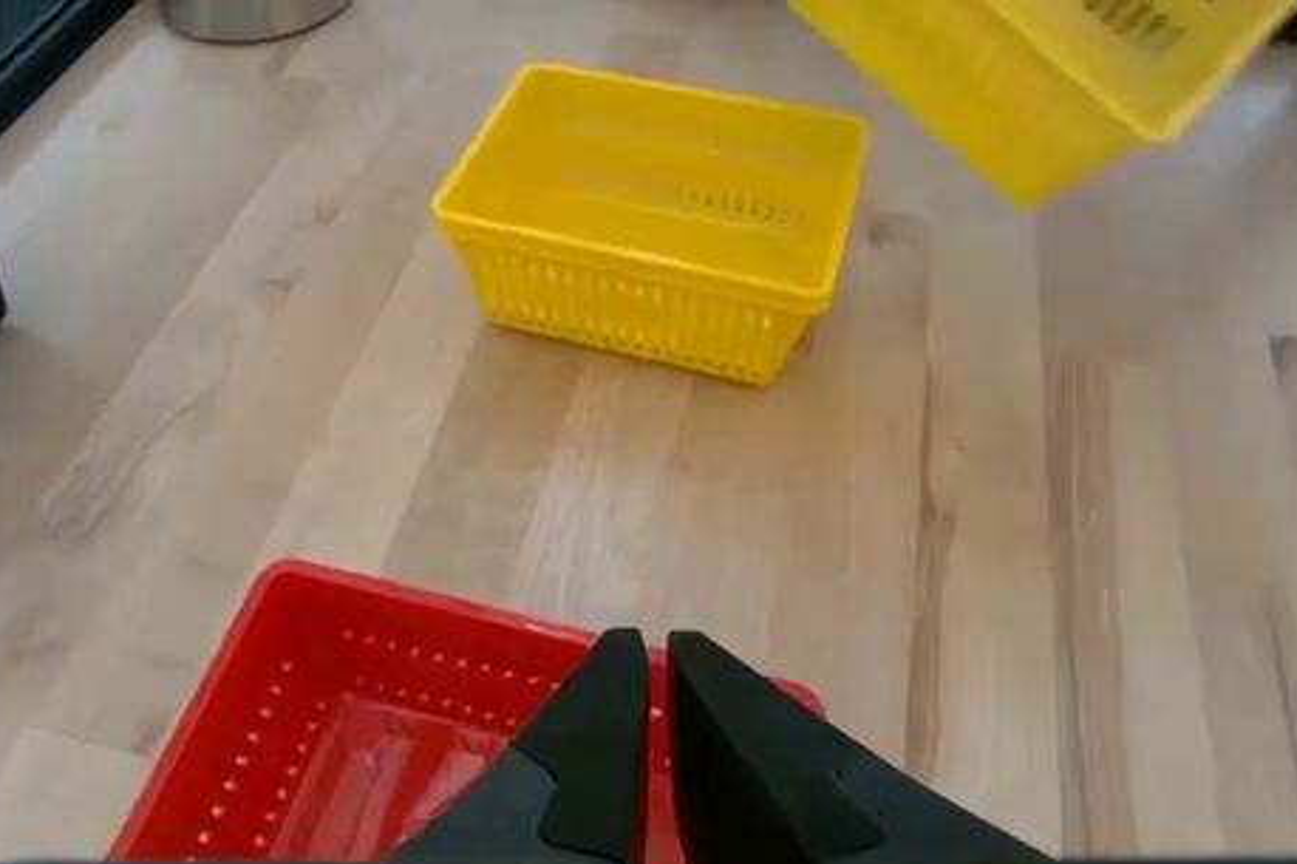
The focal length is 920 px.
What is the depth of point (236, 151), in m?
0.48
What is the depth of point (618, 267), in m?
0.34
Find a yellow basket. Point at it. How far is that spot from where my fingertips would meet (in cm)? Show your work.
Where the fingertips would meet: at (653, 679), depth: about 11.0 cm
Yellow basket: at (647, 199), depth: about 42.4 cm
Ahead = object depth - fingertip depth = 42.4 - 11.0 = 31.4 cm
Right of the fingertips: about 2.6 cm
Down from the fingertips: about -16.7 cm
Total distance = sqrt(ahead^2 + right^2 + down^2) = sqrt(31.4^2 + 2.6^2 + (-16.7)^2) = 35.7 cm
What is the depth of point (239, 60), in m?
0.53
